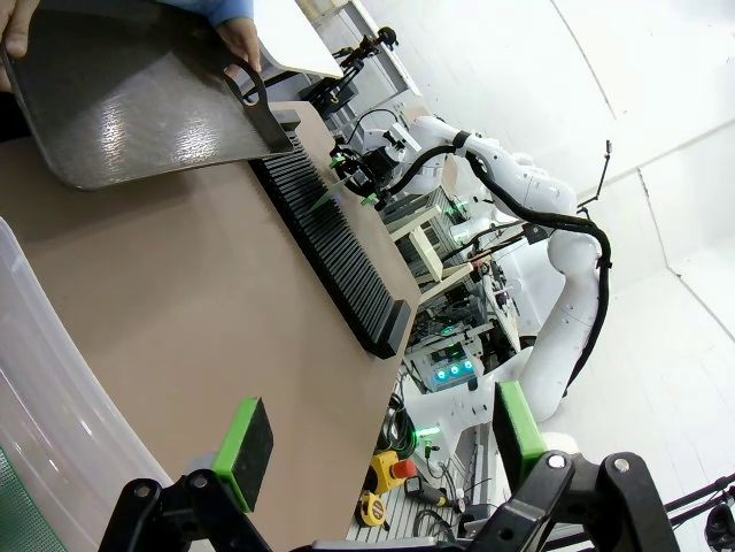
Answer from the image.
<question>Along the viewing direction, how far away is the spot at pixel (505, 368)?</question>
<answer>96.3 cm.</answer>
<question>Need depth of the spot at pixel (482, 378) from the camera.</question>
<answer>98.0 cm.</answer>
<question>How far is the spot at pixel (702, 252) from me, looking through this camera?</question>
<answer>355.7 cm.</answer>
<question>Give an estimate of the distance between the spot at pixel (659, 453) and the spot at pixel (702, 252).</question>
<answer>261.4 cm.</answer>
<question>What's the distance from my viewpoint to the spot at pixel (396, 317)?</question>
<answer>81.6 cm.</answer>
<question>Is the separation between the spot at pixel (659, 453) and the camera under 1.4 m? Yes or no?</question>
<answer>No.</answer>
